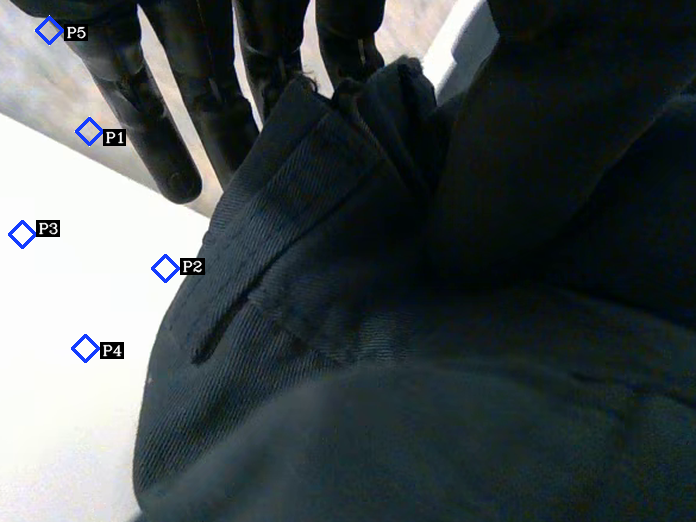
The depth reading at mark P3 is 12.9 in.
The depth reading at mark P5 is 16.1 in.
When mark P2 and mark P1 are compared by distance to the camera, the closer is mark P2.
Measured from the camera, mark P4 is 12.4 in away.
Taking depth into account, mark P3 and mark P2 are 4.0 in apart.
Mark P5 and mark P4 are 11.7 in apart.
